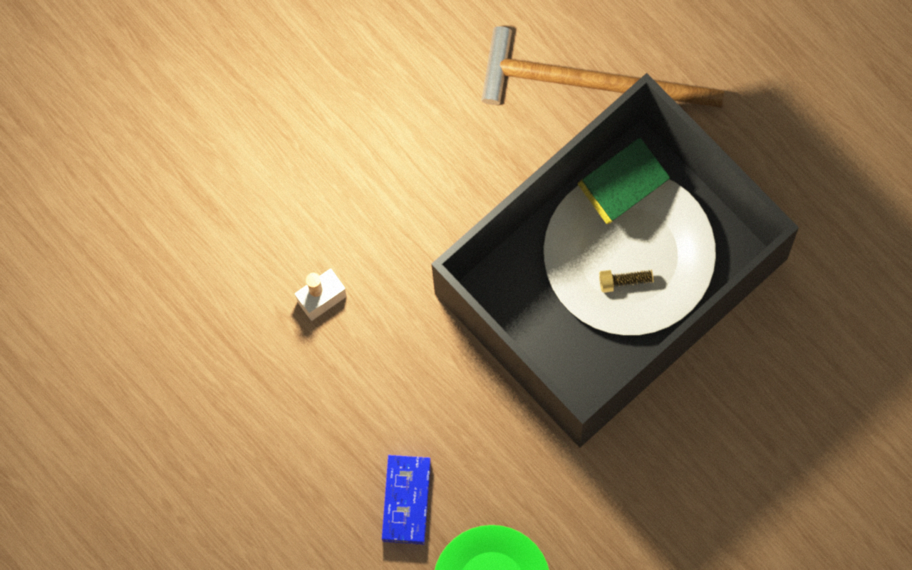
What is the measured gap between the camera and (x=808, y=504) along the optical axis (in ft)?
13.16

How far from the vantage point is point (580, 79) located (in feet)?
13.59

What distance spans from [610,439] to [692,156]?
41.2cm

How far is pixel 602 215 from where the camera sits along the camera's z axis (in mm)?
4056

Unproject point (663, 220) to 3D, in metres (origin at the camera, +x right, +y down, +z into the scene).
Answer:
(0.293, -0.091, 4.106)

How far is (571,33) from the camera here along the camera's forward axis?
4.18m

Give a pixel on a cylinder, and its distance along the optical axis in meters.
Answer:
(314, 284), 3.993 meters

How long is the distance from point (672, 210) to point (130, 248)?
769 millimetres

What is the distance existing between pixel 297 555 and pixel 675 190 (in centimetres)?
73.8

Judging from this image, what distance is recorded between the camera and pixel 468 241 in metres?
3.94

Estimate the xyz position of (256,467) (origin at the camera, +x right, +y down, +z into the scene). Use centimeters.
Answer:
(-27.8, 25.3, 403.9)

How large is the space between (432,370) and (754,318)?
1.501 feet

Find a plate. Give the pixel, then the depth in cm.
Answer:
(626, 246), 409.8 cm

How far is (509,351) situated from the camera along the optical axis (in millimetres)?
3927

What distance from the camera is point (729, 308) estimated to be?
404.5cm

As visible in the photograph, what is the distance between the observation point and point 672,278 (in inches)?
160.83
